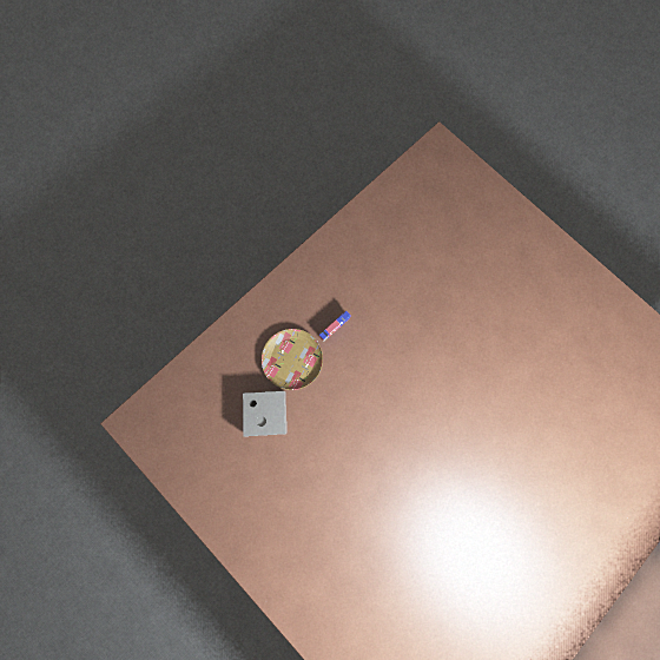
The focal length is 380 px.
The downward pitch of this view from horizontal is 78°.
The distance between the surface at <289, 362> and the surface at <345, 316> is 17.4 cm.
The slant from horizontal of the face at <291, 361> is 0°.
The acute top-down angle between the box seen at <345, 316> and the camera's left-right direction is 43°.
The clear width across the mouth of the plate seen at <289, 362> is 14.2 cm.
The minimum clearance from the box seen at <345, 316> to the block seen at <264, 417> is 14.9 cm.
